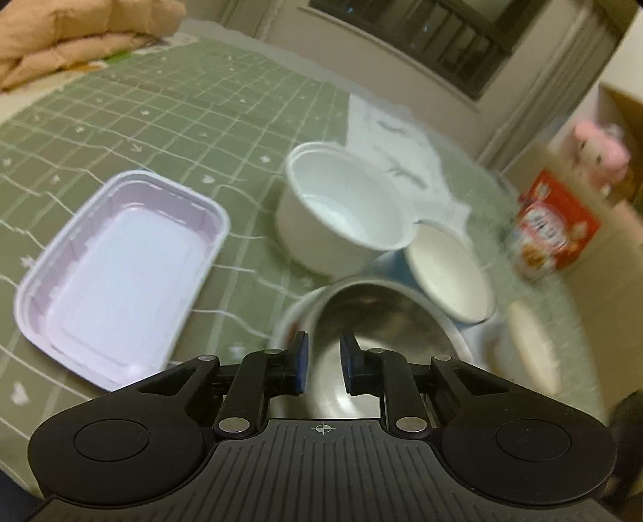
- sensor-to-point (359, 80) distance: 1.80m.
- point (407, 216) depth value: 0.32m.
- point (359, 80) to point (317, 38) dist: 0.43m.
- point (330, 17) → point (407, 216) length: 2.01m.
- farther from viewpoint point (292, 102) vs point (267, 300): Point (292, 102).
